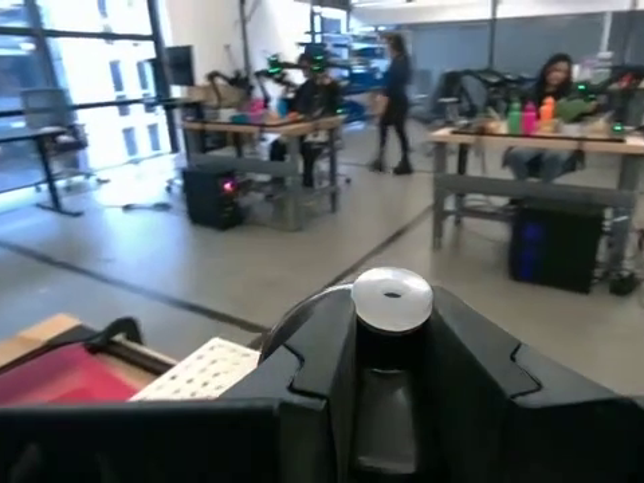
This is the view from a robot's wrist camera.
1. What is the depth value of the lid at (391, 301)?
97 mm
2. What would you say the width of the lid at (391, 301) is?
18 mm
